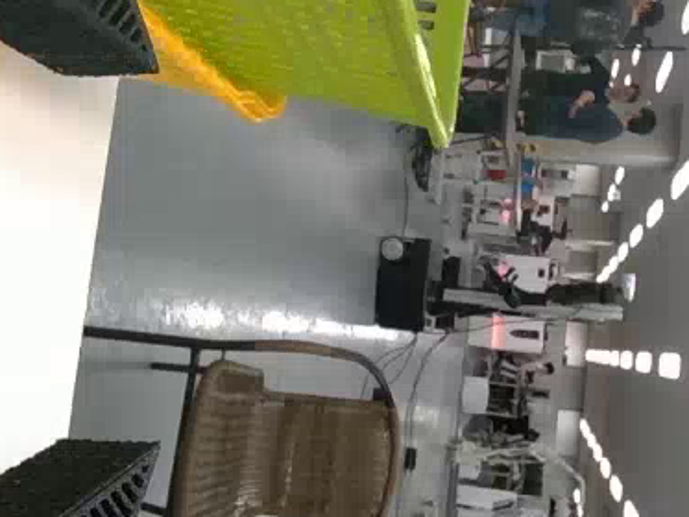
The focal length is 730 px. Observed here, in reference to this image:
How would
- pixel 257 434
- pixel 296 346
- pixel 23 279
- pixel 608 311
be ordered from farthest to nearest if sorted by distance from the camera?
pixel 608 311
pixel 257 434
pixel 296 346
pixel 23 279

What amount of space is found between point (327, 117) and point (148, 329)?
5.473 ft

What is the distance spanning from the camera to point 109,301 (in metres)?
1.90

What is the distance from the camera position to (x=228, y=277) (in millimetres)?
2543

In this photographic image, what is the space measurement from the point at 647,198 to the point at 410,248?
14.320 ft

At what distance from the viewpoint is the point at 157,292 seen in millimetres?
2112

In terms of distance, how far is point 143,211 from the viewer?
2009 mm

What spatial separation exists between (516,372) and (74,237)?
777.4 centimetres

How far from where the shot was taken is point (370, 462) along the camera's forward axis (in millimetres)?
1877

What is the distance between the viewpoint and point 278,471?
185.4 centimetres

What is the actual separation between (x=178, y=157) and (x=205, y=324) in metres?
0.56

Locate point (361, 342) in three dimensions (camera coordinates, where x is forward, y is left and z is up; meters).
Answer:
(4.343, -0.105, -0.499)

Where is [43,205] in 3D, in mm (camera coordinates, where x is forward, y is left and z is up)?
(597, 236, 42)

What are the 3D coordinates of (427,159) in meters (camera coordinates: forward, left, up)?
(5.622, -0.650, 0.769)

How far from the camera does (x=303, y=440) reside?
187.5cm

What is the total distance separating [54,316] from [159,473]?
1.70m

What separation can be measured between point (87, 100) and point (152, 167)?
57.01 inches

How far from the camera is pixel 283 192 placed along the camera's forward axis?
2982 millimetres

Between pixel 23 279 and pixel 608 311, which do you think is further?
pixel 608 311

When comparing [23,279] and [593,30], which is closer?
[23,279]

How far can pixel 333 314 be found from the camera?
12.332 ft

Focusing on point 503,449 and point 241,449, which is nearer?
point 241,449

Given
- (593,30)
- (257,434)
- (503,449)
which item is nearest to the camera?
(257,434)
